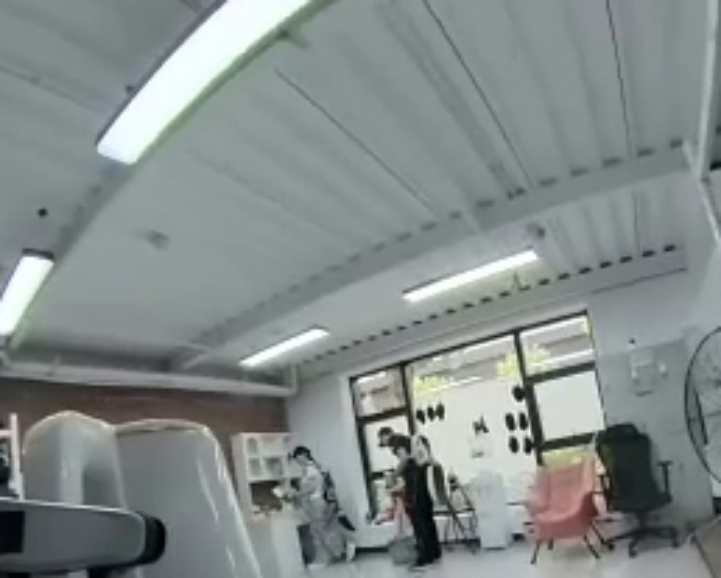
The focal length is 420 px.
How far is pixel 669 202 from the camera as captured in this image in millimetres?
3114

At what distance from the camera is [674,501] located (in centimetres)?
274.0

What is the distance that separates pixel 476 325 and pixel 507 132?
99.05 inches

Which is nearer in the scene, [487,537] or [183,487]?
[183,487]

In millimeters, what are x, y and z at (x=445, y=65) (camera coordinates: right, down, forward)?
(368, -1146, 2154)

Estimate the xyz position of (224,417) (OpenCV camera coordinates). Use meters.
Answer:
(-1.755, 1.514, 5.282)

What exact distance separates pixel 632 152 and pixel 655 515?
3.13m

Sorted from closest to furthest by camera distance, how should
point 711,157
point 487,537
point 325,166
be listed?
point 711,157
point 325,166
point 487,537

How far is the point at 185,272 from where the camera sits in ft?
12.26

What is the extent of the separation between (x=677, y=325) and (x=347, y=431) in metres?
3.94

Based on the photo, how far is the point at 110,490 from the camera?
10.17 inches

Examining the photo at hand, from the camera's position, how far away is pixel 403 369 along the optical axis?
4928 millimetres

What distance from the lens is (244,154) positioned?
2.68 metres

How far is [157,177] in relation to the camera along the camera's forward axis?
8.930 feet

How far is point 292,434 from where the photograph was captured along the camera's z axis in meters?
5.42

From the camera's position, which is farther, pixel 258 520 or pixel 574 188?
pixel 258 520

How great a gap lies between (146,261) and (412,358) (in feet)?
9.53

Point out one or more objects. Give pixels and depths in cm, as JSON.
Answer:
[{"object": "ribbed ceiling", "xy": [431, 96], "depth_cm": 234.5}]
